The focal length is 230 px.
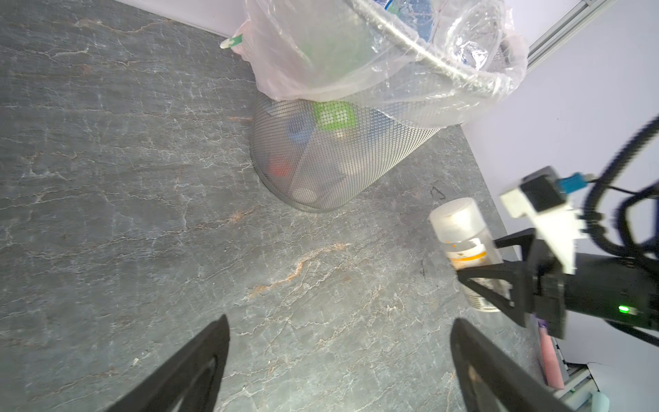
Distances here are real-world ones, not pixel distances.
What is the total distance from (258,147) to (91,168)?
0.647 feet

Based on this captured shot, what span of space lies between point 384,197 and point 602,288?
31.3 cm

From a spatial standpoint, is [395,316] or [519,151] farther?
[519,151]

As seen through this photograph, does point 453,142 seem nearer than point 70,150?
No

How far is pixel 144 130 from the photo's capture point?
326 mm

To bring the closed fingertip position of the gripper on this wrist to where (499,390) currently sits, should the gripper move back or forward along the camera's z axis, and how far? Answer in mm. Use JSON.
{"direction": "back", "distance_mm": 27}

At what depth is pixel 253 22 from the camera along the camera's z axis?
0.581 feet

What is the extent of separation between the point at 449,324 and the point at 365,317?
0.180m

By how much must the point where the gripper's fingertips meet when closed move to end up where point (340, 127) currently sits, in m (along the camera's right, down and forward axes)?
(0.007, -0.119, 0.133)

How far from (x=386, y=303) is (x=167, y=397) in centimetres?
36.2

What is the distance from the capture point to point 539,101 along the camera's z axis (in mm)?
651

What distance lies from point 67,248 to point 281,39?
29.9cm

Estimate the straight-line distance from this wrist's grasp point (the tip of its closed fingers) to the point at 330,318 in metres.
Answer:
0.262

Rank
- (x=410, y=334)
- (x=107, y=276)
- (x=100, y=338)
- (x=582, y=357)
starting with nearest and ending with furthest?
(x=100, y=338) < (x=107, y=276) < (x=410, y=334) < (x=582, y=357)

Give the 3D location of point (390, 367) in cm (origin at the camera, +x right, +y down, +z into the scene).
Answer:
(8.4, 22.8, 34.3)

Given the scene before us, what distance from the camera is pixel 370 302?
0.371 metres

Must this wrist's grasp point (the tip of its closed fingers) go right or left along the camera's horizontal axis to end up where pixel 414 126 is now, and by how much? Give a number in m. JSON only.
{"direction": "right", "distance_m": 0.073}

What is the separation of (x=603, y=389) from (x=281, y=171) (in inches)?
33.34

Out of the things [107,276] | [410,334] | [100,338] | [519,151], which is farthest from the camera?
[519,151]

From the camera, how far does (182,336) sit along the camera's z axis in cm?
25.6

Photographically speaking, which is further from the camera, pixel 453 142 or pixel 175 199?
pixel 453 142

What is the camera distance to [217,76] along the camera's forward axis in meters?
0.417

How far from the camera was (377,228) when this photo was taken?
17.26 inches

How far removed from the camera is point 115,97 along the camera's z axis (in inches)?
12.86

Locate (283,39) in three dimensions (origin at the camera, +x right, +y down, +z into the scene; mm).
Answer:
(-37, -112, 170)

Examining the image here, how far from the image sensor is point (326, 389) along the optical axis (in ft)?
0.972

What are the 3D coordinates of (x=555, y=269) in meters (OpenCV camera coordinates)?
(0.218, 0.061, 0.228)
